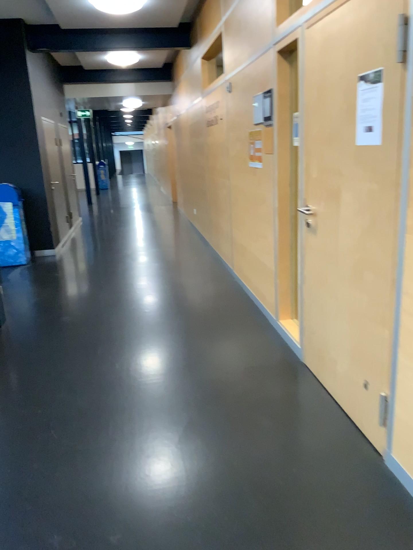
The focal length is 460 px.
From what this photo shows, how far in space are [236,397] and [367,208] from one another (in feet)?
4.36

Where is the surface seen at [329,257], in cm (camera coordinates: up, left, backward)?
(6, -67, -249)

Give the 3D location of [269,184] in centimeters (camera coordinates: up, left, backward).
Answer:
(64, -48, -348)

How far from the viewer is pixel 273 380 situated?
2852 mm

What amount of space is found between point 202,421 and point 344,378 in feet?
2.60

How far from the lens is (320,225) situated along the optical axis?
101 inches

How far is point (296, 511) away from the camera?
5.97 ft

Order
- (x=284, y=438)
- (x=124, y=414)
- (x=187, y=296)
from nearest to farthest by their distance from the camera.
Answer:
(x=284, y=438) < (x=124, y=414) < (x=187, y=296)

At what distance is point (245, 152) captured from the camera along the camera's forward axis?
403cm

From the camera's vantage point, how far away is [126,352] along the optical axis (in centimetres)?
333

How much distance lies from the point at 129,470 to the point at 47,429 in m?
0.62

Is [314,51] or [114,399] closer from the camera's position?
[314,51]

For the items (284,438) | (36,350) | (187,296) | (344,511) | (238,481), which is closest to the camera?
(344,511)

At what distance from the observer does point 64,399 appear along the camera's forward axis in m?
2.75

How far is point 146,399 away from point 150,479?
68 centimetres

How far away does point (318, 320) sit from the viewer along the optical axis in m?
2.73

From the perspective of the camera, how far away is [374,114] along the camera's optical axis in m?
1.88

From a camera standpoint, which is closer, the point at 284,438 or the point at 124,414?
the point at 284,438

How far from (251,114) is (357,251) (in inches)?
77.9

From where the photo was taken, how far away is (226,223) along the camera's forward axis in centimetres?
499

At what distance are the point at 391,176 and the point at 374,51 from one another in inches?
20.4

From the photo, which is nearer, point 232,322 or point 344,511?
point 344,511

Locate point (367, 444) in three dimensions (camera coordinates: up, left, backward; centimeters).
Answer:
(-84, -78, -219)
